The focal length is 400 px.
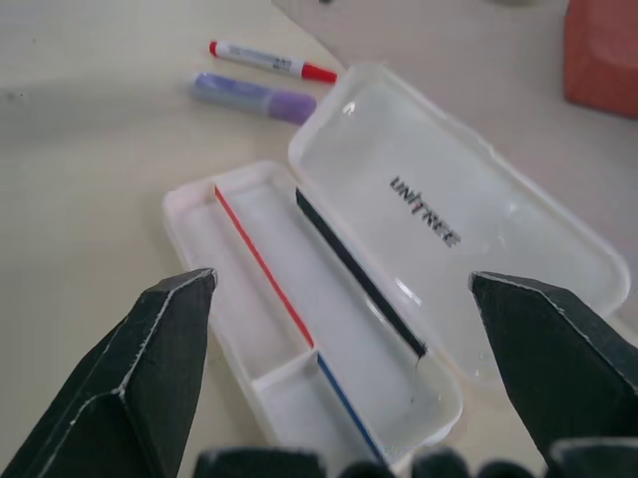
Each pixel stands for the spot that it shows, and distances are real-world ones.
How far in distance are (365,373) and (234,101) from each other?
244 mm

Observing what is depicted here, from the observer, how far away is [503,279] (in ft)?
0.292

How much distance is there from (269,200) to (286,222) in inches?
0.87

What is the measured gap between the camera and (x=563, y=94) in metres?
0.385

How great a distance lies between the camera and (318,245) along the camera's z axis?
0.245 m

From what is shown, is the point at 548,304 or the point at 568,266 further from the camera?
the point at 568,266

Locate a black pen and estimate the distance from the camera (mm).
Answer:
[357, 273], 230 mm

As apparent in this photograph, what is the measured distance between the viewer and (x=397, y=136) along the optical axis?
0.763 feet

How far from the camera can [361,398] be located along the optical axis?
0.195 metres

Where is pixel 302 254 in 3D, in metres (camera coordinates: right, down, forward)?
(-0.008, 0.010, 0.242)

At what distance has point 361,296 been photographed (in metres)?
0.228

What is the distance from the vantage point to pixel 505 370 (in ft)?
0.287

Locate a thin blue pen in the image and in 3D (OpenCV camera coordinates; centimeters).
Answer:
(344, 400), at (1.3, 7.8, 18.8)

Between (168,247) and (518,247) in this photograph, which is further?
(168,247)

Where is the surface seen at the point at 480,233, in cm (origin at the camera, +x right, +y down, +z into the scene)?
(8.4, -0.3, 20.0)

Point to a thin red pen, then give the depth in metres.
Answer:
[262, 263], 0.230 metres

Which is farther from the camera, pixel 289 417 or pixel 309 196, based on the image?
pixel 309 196

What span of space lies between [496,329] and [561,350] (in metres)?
0.021

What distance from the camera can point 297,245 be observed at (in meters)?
0.246

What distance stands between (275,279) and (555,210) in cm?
14.7
